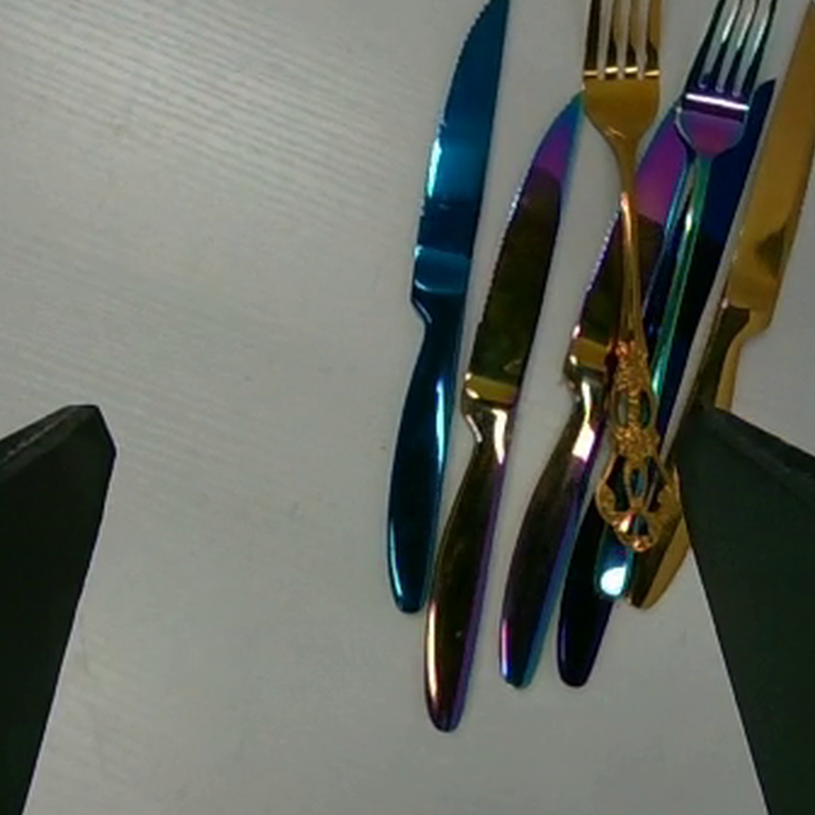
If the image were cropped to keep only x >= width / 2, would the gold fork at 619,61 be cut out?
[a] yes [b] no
b
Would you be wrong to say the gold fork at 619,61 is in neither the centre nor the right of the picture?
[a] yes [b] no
a
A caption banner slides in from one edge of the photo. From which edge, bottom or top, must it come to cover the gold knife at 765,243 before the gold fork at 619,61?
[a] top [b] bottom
b
